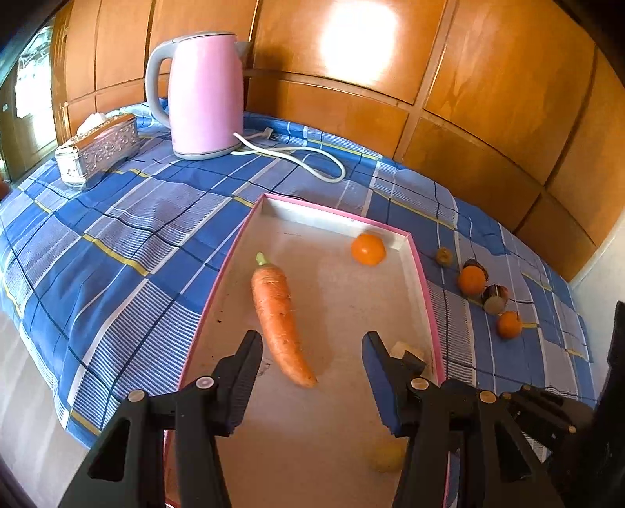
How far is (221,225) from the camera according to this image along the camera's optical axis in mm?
261

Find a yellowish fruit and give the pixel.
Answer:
(386, 456)

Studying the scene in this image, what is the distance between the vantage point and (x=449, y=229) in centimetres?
37.5

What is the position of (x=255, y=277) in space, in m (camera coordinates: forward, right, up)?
(0.184, -0.044, -0.018)

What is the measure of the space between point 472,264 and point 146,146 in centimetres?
65.4

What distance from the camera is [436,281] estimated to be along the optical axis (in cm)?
27.8

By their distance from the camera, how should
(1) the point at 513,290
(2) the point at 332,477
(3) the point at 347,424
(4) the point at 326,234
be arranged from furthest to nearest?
1. (1) the point at 513,290
2. (4) the point at 326,234
3. (3) the point at 347,424
4. (2) the point at 332,477

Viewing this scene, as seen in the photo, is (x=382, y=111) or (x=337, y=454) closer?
(x=337, y=454)

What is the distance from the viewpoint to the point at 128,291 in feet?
0.567

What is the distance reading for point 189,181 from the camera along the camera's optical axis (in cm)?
31.7

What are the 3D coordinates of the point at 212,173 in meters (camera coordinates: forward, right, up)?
(0.341, -0.156, 0.129)

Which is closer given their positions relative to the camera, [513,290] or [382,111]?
[513,290]

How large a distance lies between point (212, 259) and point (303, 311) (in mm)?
105

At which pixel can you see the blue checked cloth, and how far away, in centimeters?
(129,235), 22.4 centimeters

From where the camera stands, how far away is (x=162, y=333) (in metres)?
0.163

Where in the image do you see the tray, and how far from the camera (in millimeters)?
(219, 282), 174 millimeters

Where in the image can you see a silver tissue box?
(97, 150)

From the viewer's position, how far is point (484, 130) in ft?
1.201

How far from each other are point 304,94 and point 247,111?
145 mm

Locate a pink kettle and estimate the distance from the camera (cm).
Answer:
(205, 93), 30.0 cm

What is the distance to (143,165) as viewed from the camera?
344 millimetres

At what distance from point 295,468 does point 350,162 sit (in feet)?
1.563

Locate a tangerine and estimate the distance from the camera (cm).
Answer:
[368, 249], 24.7 cm
